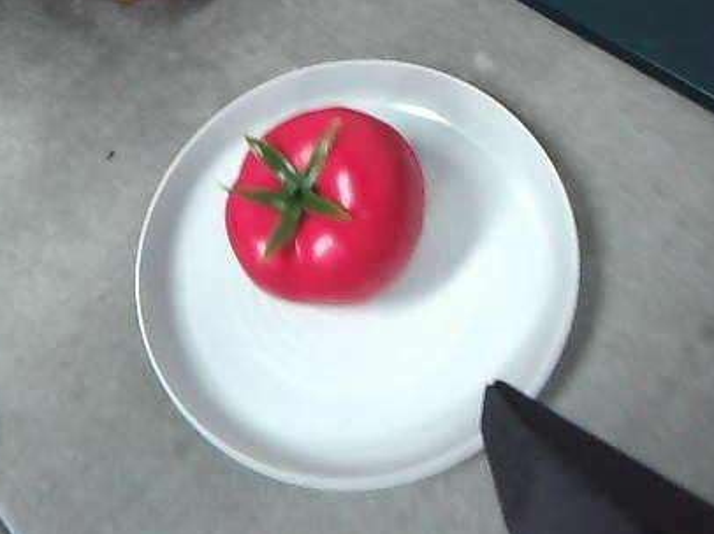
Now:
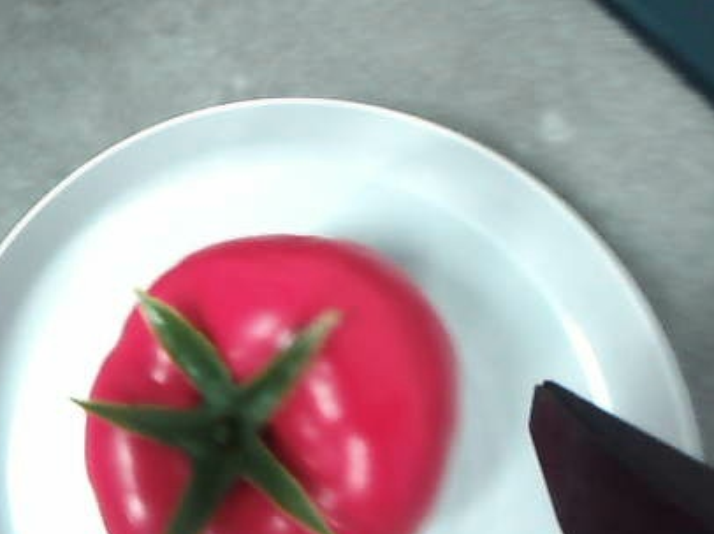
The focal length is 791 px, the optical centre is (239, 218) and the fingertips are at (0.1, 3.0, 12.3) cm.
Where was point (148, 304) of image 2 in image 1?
[255, 145]
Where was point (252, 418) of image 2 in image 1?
[307, 184]
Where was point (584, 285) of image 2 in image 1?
[504, 137]
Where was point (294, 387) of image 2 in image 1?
[324, 163]
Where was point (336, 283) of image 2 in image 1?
[344, 116]
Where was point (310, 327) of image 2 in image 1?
[331, 133]
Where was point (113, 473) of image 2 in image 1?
[243, 225]
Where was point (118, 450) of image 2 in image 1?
[245, 213]
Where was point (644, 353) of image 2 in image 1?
[540, 165]
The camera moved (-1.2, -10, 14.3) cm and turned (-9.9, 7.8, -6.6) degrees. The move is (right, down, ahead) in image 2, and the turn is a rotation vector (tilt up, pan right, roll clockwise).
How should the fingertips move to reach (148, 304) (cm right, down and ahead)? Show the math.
Match in image 1: (255, 145)
Lens distortion: small
With the camera's turn undone = (255, 145) rotated by (9.9, -7.8, 6.6) degrees = (162, -1)
Shift in y = -1 - 304 = -305 px
Pixels from centre = -1 - 218 = -219 px
Depth = (focal length * move down - pixels from centre * move ahead) / shift = (791 * (-10) - (-219) * 14.3) / (-305) = (-7910 - (-3131.7)) / (-305) = -4778.3 / (-305) = 15.7 cm
Right of the camera = (x - centre x) * depth / focal length = (148 - 239) * 15.7 / 791 = -1.8 cm
Down from the camera = (y - centre y) * depth / focal length = (304 - 218) * 15.7 / 791 = 1.7 cm
Offset = (right, down, depth) - fingertips = (-1.8, 1.7, 15.7) - (0.1, 3.0, 12.3) = (-1.9, -1.3, 3.4) cm
Between the fingers? no
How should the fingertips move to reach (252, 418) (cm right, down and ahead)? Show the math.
Match in image 1: (307, 184)
Lens distortion: small
With the camera's turn undone = (307, 184) rotated by (9.9, -7.8, 6.6) degrees = (211, 47)
Shift in y = 47 - 418 = -371 px
Pixels from centre = 47 - 218 = -171 px
Depth = (focal length * move down - pixels from centre * move ahead) / shift = (791 * (-10) - (-171) * 14.3) / (-371) = (-7910 - (-2445.3)) / (-371) = -5464.7 / (-371) = 14.7 cm
Right of the camera = (x - centre x) * depth / focal length = (252 - 239) * 14.7 / 791 = 0.2 cm
Down from the camera = (y - centre y) * depth / focal length = (418 - 218) * 14.7 / 791 = 3.7 cm
Offset = (right, down, depth) - fingertips = (0.2, 3.7, 14.7) - (0.1, 3.0, 12.3) = (0.1, 0.7, 2.4) cm
Between the fingers? no
